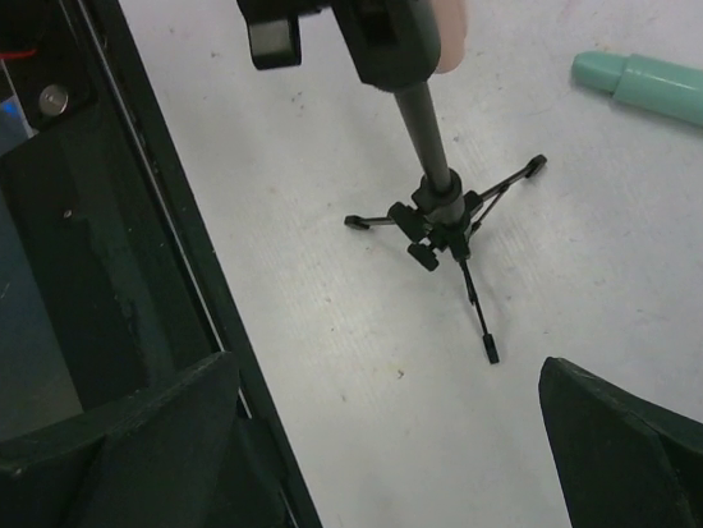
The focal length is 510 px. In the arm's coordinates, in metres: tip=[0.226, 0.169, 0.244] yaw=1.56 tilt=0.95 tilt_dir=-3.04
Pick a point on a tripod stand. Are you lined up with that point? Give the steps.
Tripod stand: at (446, 216)
Spot straight below the gripper: (441, 352)
Gap right in the image ≈ 0.011 m
Gap up in the image ≈ 0.072 m
Image right, in the arm's axes = (cos(yaw), sin(yaw)) = (cos(1.56), sin(1.56)) = (0.011, 1.000)
Image up, in the arm's axes = (-sin(yaw), cos(yaw)) = (-1.000, 0.011)
Move = gap right × image right + gap up × image up = 0.011 × (0.011, 1.000) + 0.072 × (-1.000, 0.011) = (-0.072, 0.012) m
New position = tip + move = (0.226, 0.169) + (-0.072, 0.012) = (0.154, 0.181) m
Length of the move = √((-0.072)² + 0.012²) = 0.073 m
Lined up (within 0.02 m)? 0.073 ≥ 0.02, so no
